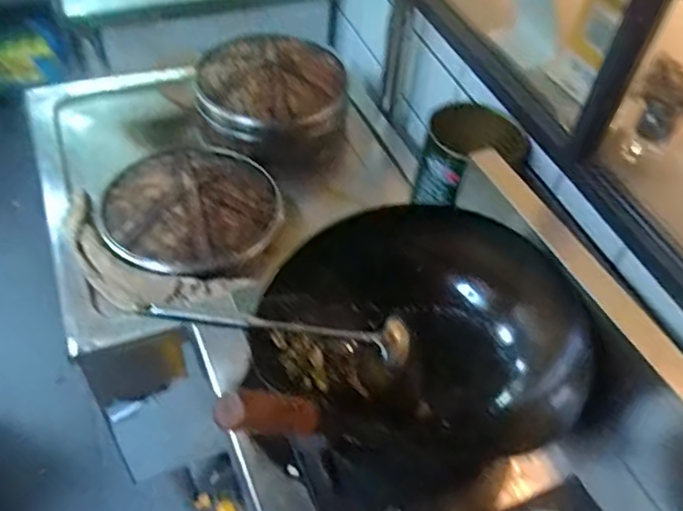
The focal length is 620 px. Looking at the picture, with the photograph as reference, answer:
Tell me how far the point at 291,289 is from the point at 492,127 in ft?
1.381

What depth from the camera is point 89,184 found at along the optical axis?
3.699ft

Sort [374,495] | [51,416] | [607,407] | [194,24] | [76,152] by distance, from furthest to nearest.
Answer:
[51,416]
[194,24]
[76,152]
[607,407]
[374,495]

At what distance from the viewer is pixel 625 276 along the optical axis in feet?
2.643

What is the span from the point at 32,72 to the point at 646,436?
6.792 ft

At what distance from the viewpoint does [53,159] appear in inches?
43.12

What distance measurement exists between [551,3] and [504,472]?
2.290 feet

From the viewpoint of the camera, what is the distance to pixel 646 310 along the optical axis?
0.778 metres

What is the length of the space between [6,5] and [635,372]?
7.219 feet

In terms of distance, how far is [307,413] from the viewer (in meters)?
0.515

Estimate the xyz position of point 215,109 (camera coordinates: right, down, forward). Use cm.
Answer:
(-22.2, -25.7, 109.3)

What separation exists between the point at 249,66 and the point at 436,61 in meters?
0.346

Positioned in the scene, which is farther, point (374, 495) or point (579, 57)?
point (579, 57)

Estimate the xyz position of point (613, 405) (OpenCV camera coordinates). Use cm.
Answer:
(34.0, 18.8, 78.0)

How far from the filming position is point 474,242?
810 mm

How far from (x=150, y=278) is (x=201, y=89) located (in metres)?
0.369

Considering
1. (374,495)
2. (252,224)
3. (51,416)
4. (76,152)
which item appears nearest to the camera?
(374,495)

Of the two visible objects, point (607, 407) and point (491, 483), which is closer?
point (491, 483)

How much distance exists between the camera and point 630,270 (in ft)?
2.654

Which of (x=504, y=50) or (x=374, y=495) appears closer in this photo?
(x=374, y=495)

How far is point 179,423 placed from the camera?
1058 mm

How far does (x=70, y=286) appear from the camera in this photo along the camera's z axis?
2.942ft

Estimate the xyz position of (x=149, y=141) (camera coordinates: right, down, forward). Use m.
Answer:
(-0.361, -0.214, 1.172)
